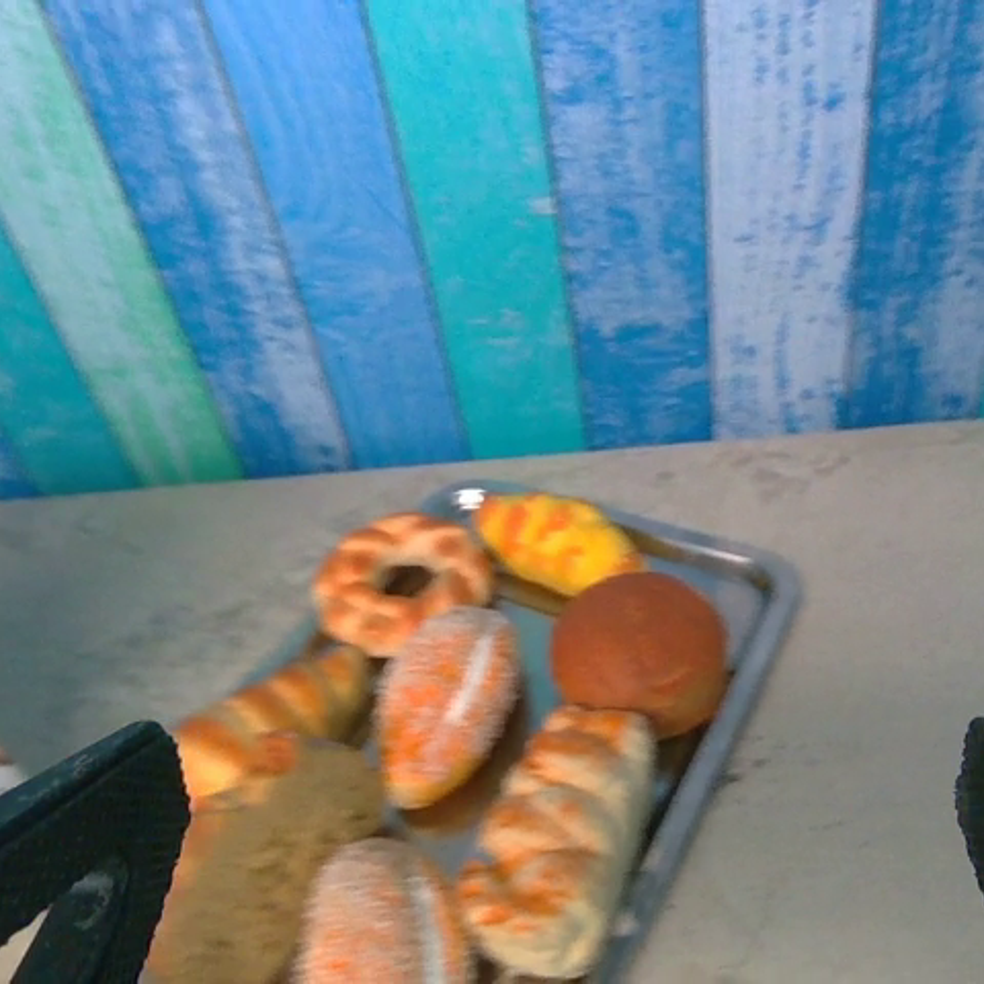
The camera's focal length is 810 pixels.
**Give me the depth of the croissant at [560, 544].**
18.6 inches

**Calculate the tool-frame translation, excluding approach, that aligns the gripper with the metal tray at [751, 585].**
4.2 inches right and 7.7 inches down

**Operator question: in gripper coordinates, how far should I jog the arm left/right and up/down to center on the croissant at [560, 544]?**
0.2 inches left and 6.9 inches down

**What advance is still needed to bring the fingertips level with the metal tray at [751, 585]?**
12.7 inches

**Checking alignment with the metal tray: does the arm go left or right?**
right

